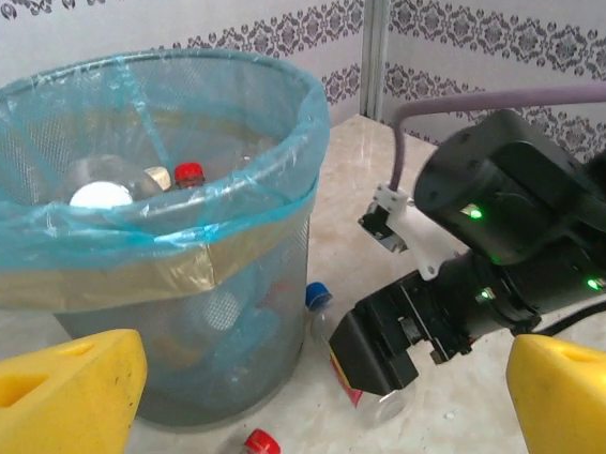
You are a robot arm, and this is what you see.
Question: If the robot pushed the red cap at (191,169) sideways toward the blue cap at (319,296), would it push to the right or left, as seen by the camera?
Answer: Right

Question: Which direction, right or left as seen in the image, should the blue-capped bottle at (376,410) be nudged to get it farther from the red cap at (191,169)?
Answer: Right

